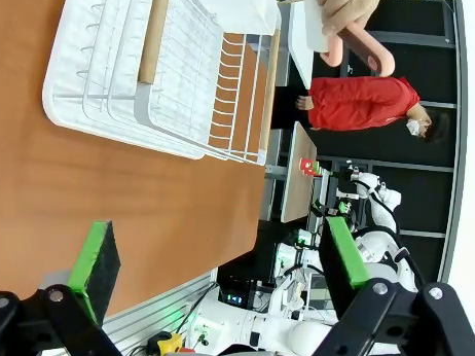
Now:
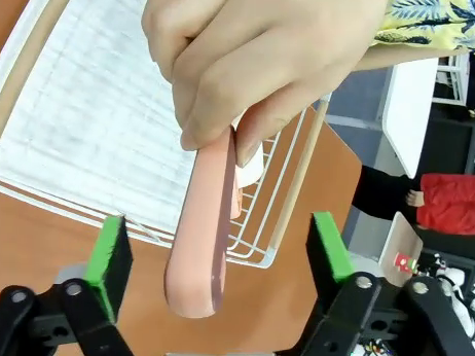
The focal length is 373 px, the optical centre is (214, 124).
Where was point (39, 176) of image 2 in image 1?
[95, 125]
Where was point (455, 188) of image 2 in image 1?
[342, 90]
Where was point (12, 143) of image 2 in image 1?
[75, 98]
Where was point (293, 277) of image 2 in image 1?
[247, 183]
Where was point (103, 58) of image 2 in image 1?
[126, 10]
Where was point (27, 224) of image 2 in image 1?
[91, 173]
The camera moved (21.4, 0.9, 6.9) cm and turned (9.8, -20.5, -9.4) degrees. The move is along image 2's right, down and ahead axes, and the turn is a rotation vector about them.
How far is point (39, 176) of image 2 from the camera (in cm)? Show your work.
Match in image 1: (95, 125)
Lens distortion: too large to triangulate
Depth ~ 39.6 cm
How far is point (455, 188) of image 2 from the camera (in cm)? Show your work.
Match in image 1: (342, 90)
Lens distortion: too large to triangulate
Depth ~ 184.5 cm
